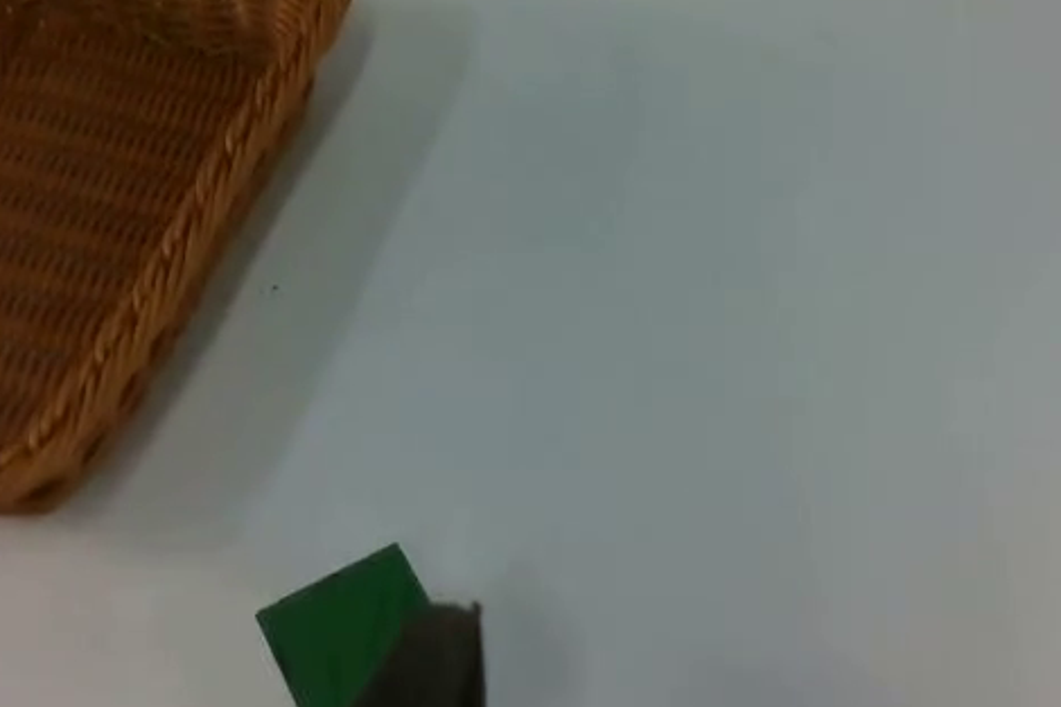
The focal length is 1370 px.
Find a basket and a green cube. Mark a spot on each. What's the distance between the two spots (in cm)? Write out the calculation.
Basket: pixel (64, 86), depth ≈ 61.1 cm
Green cube: pixel (330, 633), depth ≈ 41.6 cm
Difference in the image plane ≈ 24.7 cm
Depth difference = 61.1 - 41.6 = 19.5 cm
Total distance = sqrt(difference in the image plane^2 + depth difference^2) = sqrt(24.7^2 + 19.5^2) = 31.5 cm
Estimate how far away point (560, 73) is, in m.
0.62
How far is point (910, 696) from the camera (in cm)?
44.7
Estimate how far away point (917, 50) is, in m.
0.62
